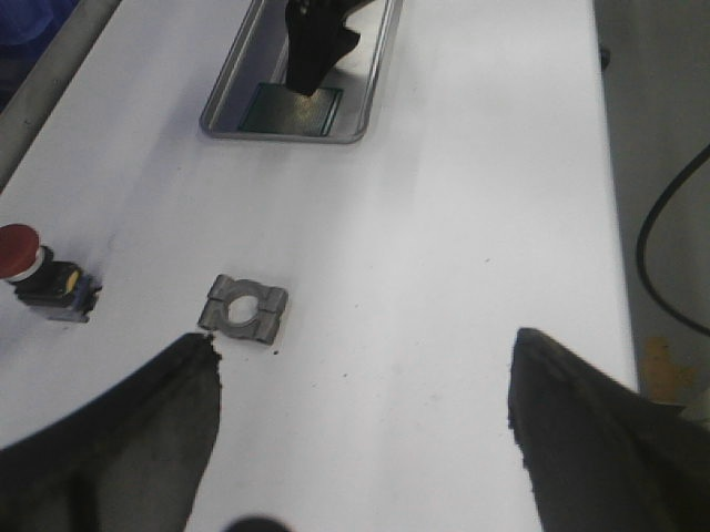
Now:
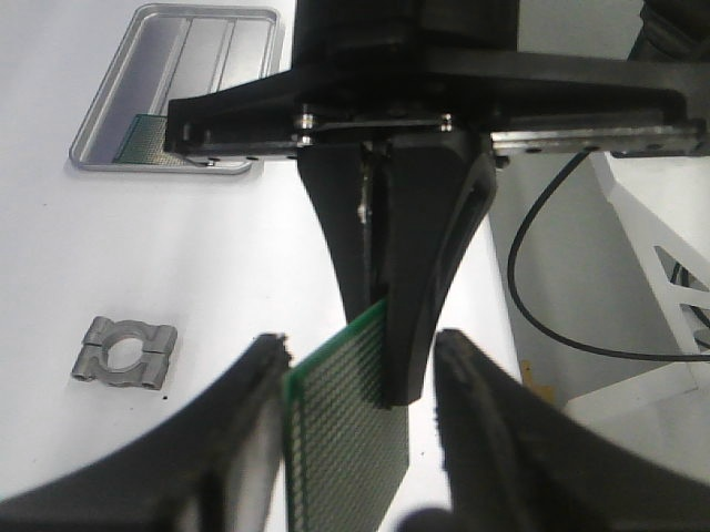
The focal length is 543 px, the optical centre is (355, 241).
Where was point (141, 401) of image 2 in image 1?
[255, 354]
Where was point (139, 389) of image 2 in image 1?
[253, 343]
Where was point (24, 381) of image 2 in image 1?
[161, 327]
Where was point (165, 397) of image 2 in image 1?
[276, 352]
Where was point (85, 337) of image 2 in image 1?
[210, 292]
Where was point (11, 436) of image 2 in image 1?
hidden
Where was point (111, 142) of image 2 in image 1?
[237, 110]
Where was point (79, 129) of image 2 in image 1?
[210, 98]
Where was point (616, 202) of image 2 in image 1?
out of view
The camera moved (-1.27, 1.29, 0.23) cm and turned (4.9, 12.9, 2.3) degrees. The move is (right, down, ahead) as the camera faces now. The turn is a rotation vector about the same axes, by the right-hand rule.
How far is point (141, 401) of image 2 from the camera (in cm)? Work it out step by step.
Match in image 1: (255, 354)
Lens distortion: small
With the camera's turn undone = (255, 354) rotated by (-4.9, -12.9, -2.3) degrees = (123, 421)
Disparity in y = 421 - 401 = 20 px
Pixels from centre = 421 - 241 = 180 px
Depth = (focal length * move down - pixels from centre * move ahead) / disparity = (543 * 1.29 - 180 * 0.23) / 20 = (700.47 - 41.4) / 20 = 659.07 / 20 = 33.0 cm
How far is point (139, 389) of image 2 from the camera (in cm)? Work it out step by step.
Match in image 1: (253, 343)
Lens distortion: small
With the camera's turn undone = (253, 343) rotated by (-4.9, -12.9, -2.3) degrees = (120, 408)
Disparity in x = 120 - 139 = -19 px
Pixels from centre = 120 - 355 = -235 px
Depth = (focal length * move right - pixels from centre * move ahead) / disparity = (543 * (-1.27) - (-235) * 0.23) / (-19) = (-689.61 - (-54.05)) / (-19) = -635.56 / (-19) = 33.5 cm
